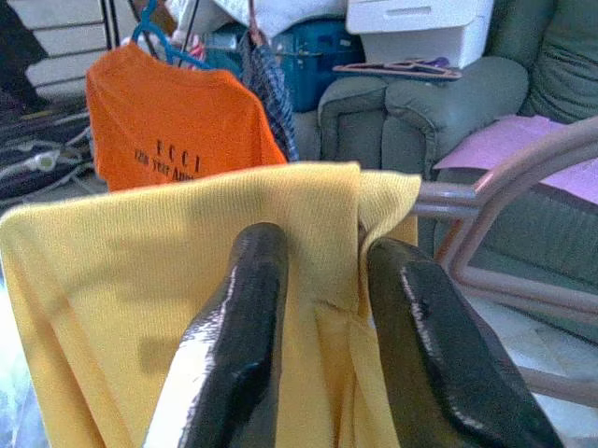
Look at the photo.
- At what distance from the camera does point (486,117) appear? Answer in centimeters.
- 102 centimeters.
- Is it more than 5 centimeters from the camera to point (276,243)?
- Yes.
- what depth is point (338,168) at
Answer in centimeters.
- 10 centimeters.
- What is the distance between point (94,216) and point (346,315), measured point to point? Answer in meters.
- 0.09 meters.
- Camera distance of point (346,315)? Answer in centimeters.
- 11 centimeters.
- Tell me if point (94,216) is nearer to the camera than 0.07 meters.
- No.
